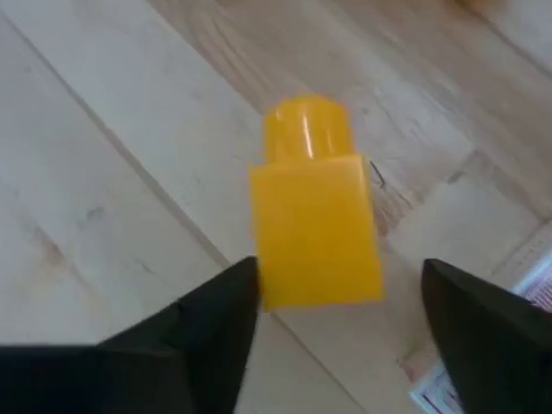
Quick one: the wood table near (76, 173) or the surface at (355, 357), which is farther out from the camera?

the wood table near (76, 173)

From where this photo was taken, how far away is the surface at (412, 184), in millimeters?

122 millimeters

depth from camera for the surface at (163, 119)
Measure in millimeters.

142 millimeters

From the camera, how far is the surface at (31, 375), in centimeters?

3.7 centimeters

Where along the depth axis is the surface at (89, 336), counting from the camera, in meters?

0.139 meters

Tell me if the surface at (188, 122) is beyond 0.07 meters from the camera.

yes

